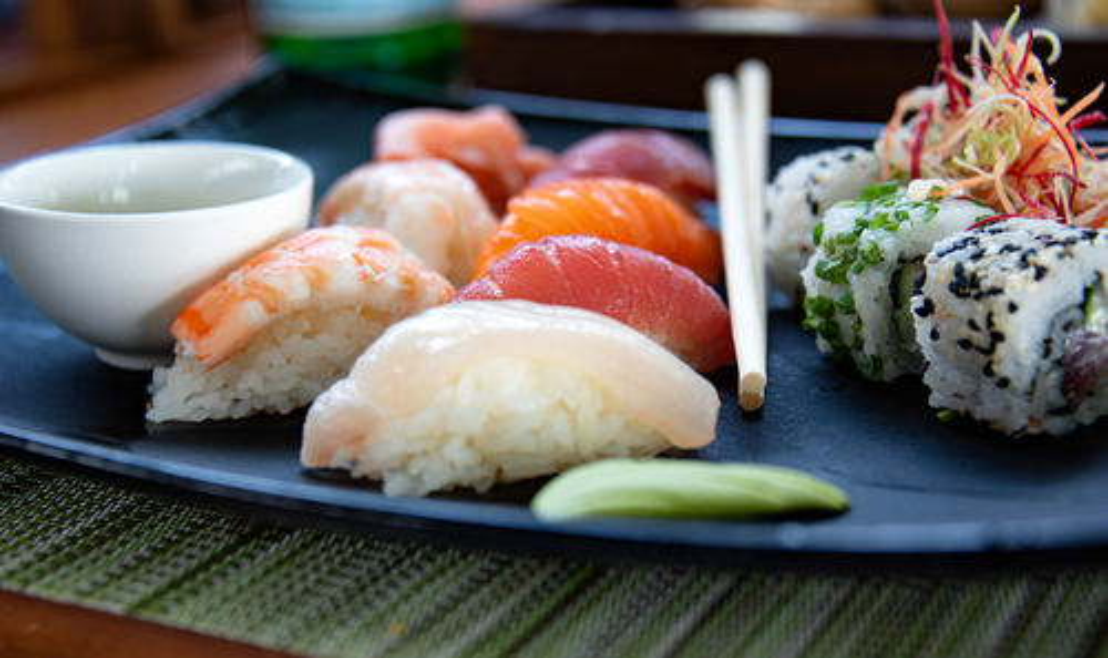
Operator: Find the true width of the white fish nigiri at (506, 399). Report lengths in cm. Format: JSON
Robot: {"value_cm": 3.0}
Operator: Looking at this picture, how long is the white fish nigiri at (506, 399) in cm? Format: JSON
Robot: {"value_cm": 6.8}
Operator: Work out which of the white fish nigiri at (506, 399) and the pair of chopsticks at (741, 211) is closer to the camera. Format: JSON
Robot: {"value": "white fish nigiri"}
